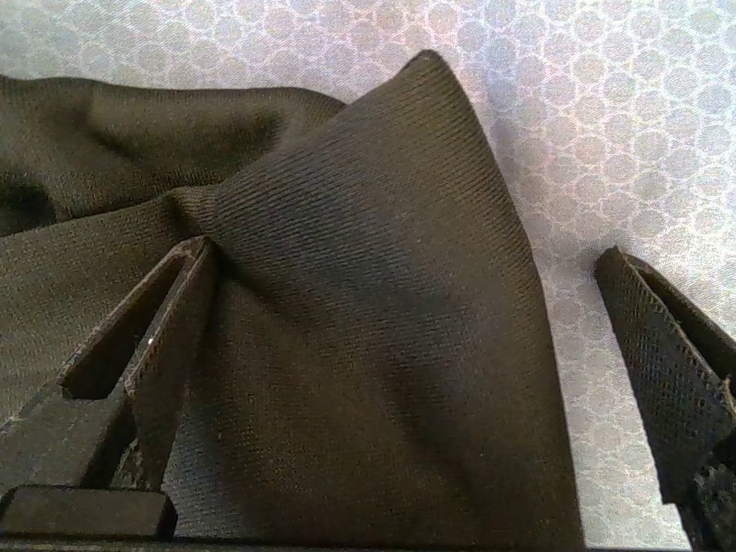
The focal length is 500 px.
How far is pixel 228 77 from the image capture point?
0.404ft

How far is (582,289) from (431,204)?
5.7 cm

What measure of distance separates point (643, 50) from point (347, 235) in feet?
0.268

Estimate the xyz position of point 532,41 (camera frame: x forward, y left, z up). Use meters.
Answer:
(0.116, -0.039, 0.055)

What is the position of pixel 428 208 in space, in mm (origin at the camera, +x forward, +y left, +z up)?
(108, -13, 15)

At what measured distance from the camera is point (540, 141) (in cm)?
12.4

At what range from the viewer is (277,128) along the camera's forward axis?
11.9 cm

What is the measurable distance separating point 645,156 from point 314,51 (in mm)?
85

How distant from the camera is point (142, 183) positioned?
0.122 meters

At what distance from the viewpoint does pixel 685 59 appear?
11.4 centimetres

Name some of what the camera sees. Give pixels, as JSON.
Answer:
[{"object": "garment", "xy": [371, 306]}]

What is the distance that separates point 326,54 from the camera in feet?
0.393

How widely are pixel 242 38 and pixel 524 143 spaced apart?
0.075m

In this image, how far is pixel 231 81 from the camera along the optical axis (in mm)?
123

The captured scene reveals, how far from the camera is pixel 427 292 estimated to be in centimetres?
11.1
